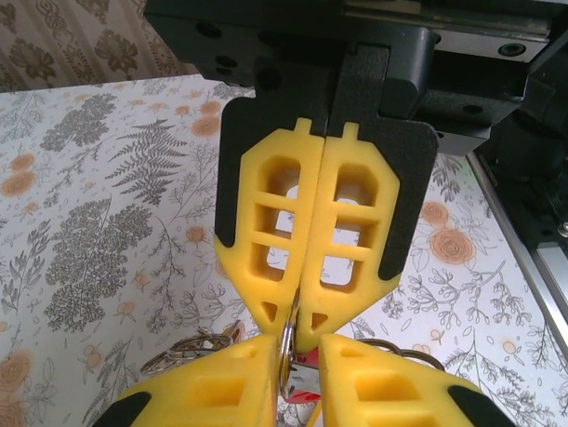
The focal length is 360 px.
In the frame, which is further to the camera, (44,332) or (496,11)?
(44,332)

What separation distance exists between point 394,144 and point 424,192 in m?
0.014

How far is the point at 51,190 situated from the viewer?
0.432m

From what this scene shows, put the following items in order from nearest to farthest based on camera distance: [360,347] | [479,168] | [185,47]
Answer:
[360,347] → [185,47] → [479,168]

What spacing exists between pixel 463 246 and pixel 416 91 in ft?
0.955

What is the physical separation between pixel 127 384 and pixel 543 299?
345 mm

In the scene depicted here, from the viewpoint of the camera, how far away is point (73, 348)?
1.005ft

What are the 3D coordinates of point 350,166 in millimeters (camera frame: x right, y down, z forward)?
(17, -12, 90)

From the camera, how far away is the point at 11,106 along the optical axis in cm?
55.7

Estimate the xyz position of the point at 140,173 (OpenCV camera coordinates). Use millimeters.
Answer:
(-171, -48, 436)

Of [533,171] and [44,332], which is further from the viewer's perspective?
[533,171]

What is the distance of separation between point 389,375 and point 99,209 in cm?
40.6

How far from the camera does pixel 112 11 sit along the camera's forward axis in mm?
546

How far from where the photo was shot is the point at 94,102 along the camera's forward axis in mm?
543

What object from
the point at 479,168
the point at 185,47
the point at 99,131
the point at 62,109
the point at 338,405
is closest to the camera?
the point at 338,405

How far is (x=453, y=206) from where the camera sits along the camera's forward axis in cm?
36.2

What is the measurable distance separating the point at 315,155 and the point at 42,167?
486mm

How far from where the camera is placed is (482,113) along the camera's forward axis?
11.1 cm

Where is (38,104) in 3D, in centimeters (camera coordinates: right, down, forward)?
(-37.2, -16.5, 55.5)

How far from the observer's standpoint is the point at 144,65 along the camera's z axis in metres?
0.614

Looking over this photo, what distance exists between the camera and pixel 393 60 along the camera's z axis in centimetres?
8.2

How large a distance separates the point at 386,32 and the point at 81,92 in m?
0.607
